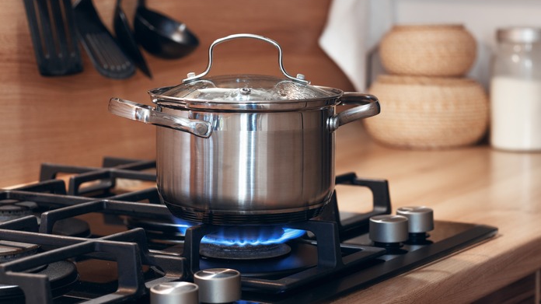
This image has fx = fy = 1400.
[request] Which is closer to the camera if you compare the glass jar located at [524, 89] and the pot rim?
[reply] the pot rim
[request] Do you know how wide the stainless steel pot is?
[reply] approximately 0.21 meters
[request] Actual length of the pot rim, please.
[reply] approximately 0.20 meters
